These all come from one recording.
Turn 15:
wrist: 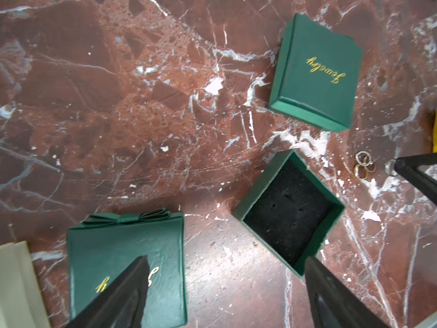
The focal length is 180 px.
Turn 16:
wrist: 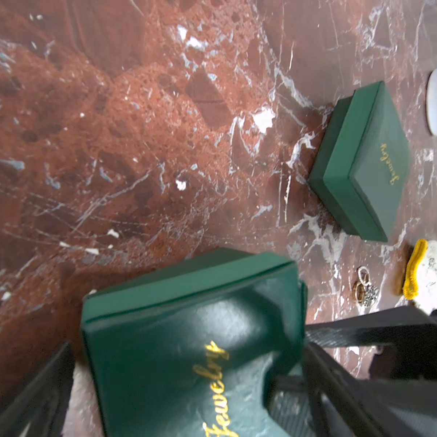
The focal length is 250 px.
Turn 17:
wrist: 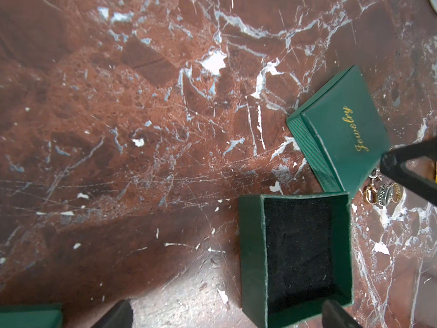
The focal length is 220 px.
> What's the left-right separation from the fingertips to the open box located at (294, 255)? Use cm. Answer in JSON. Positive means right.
{"right_cm": 5.1}
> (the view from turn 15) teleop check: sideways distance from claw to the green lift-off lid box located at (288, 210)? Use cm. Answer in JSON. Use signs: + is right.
{"right_cm": 6.0}
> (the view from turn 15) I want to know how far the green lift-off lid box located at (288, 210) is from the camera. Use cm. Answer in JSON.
{"estimate_cm": 18.5}
